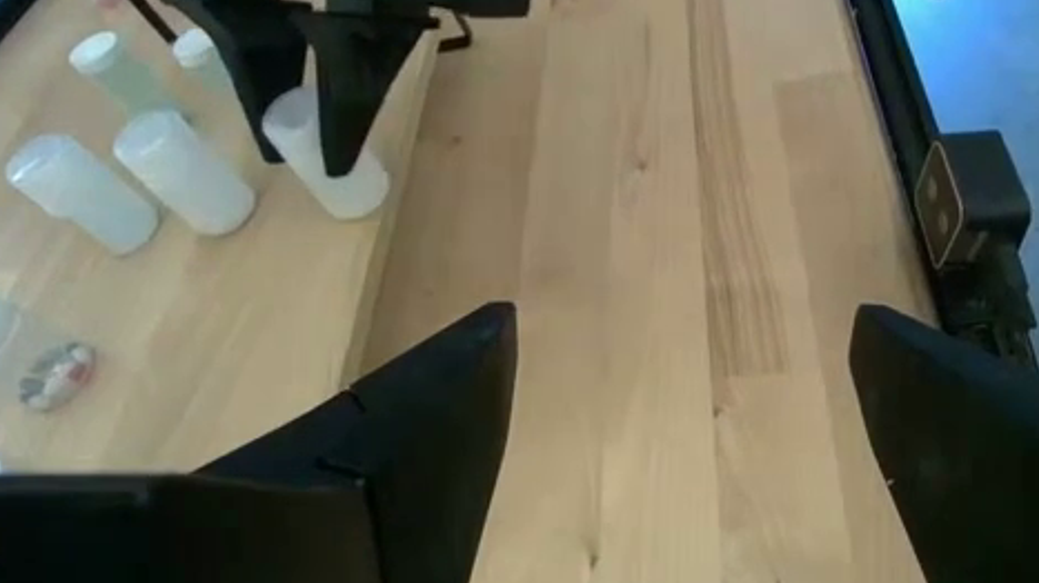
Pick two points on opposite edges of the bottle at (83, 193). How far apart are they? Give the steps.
Actual size ≈ 3.0 cm
Endpoints: (63, 219), (104, 167)
Apparent size = √((104 - 63)² + (219 - 167)²) = 66 px
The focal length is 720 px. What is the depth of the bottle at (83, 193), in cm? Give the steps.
Depth = focal length · actual size / apparent size = 720 · 3.0 / 66 = 32.7 cm
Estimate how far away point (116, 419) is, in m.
0.307
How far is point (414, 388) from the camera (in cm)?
7.6
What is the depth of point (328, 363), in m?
0.303
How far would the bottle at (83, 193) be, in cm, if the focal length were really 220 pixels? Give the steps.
Depth = focal length · actual size / apparent size = 220 · 3.0 / 66 = 10.0 cm
